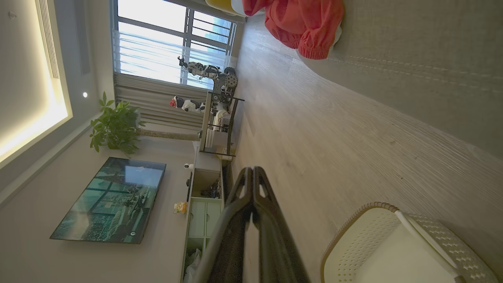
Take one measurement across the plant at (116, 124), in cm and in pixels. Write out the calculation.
Physical size ≈ 77.2 cm
Edges: (92, 120), (140, 128)
Size in the image = √((140 - 92)² + (128 - 120)²) = 49 px
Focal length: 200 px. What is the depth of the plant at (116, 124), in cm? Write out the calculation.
Depth = focal length · physical size / size in the image = 200 · 77.2 / 49 = 315.1 cm
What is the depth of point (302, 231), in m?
0.875
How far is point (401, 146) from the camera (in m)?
0.497
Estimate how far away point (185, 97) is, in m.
3.620
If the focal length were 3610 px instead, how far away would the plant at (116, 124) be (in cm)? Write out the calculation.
Depth = focal length · physical size / size in the image = 3610 · 77.2 / 49 = 5687.6 cm
